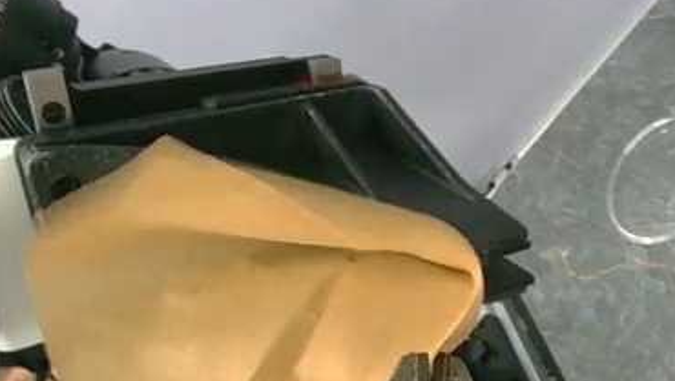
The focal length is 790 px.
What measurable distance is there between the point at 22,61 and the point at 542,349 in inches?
21.67

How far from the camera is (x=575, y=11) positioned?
83.5 centimetres

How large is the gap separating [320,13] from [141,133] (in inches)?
23.74

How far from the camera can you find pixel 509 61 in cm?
85.8

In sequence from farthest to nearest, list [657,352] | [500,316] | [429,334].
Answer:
[500,316]
[657,352]
[429,334]

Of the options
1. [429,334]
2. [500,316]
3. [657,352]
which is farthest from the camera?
[500,316]

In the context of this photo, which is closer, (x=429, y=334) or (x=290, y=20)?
(x=429, y=334)

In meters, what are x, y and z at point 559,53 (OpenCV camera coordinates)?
(0.245, -0.150, 0.860)

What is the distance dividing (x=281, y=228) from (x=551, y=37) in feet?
2.369

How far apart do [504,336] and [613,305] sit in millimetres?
117

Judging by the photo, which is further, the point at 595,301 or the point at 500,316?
the point at 500,316

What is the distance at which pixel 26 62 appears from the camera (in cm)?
27.7

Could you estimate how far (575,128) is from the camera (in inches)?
31.28

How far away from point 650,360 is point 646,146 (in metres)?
0.206

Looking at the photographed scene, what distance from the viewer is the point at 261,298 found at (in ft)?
0.639

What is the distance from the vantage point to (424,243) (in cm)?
17.0

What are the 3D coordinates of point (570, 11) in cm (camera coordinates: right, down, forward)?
(24.9, -18.9, 83.4)

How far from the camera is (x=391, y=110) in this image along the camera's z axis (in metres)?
0.231

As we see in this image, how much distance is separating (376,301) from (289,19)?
2.123 ft

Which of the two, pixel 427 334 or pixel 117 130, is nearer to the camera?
pixel 427 334

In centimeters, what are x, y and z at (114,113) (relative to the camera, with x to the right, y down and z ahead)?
(-6.1, -2.0, 23.2)

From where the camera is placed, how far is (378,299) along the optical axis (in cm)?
18.0

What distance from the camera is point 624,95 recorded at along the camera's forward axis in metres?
0.753
